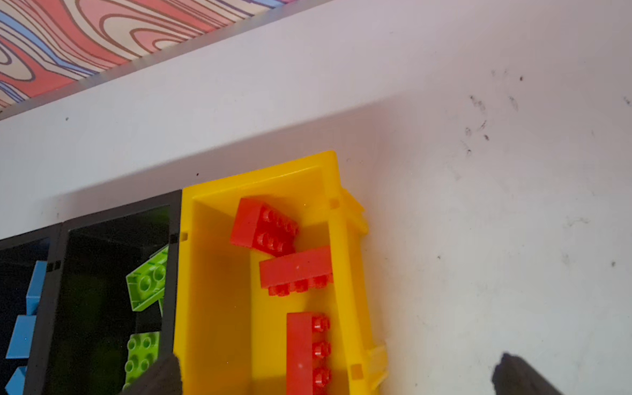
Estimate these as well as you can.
Quick one: depth of the yellow bin at (202, 296)?
[A] 457 mm [B] 255 mm
B
Can you tell how much farther the camera is from the spot at (161, 112) than from the spot at (533, 201)?
[A] 42 mm [B] 21 mm [C] 174 mm [D] 85 mm
C
Depth to the spot at (440, 287), please.
[A] 515 mm [B] 263 mm
B
Compute the norm of the vector from the spot at (256, 249) to the yellow bin at (202, 296).
[A] 45 mm [B] 24 mm
A
